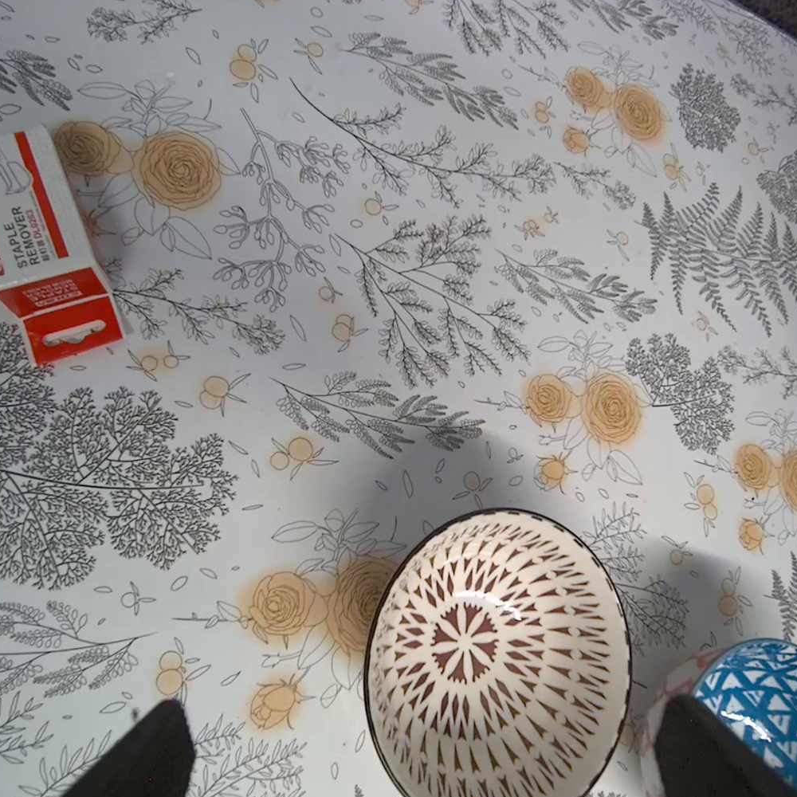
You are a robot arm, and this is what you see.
To centre the red-and-white box at [5, 178] in the next shot, should the wrist yaw left or right?

Left

Suppose the robot wants the red-and-white box at [5, 178] dead centre in its view. Should it rotate the camera right or left?

Left

